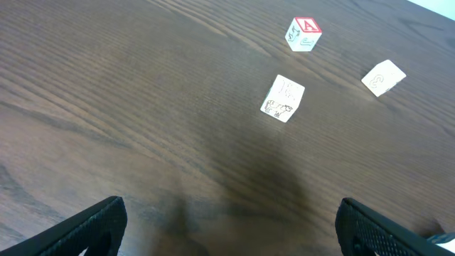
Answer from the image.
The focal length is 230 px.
Question: If you stuck a marker halfway between the cube located at <386, 75> and the block located at <283, 98>, which side of the marker would the cube located at <386, 75> be on, left or right?
Answer: Right.

Question: To approach the block located at <283, 98> from the side away from the cube located at <386, 75>, do I come in from the left or right, in the camera view?
Answer: Left.

